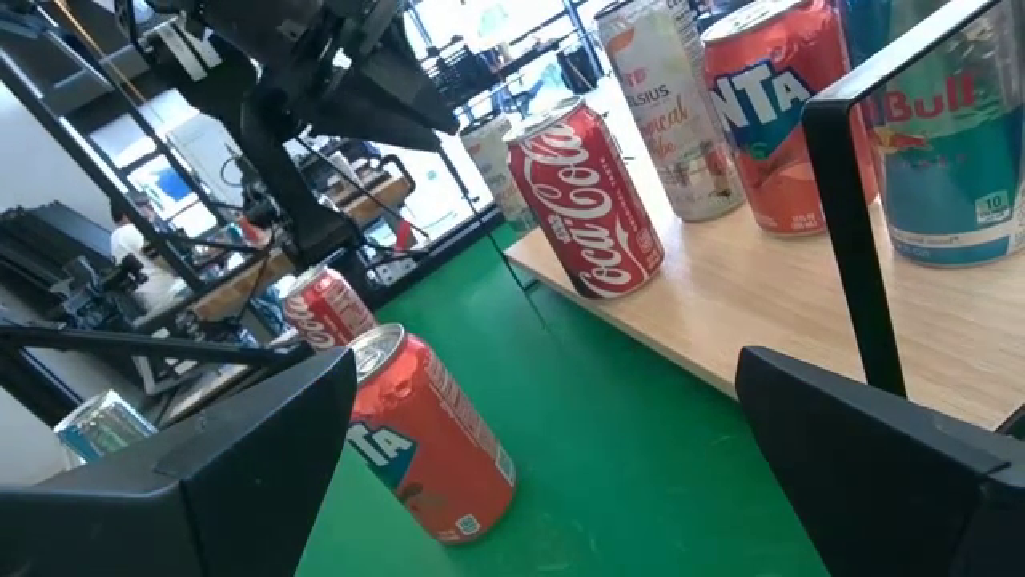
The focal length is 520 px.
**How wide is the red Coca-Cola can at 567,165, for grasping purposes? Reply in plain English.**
About 61 mm.

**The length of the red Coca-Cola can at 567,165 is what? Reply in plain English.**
My estimate is 122 mm.

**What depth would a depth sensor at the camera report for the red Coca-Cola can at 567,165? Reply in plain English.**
Somewhere near 297 mm.

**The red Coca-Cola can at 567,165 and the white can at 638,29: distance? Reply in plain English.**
Around 93 mm.

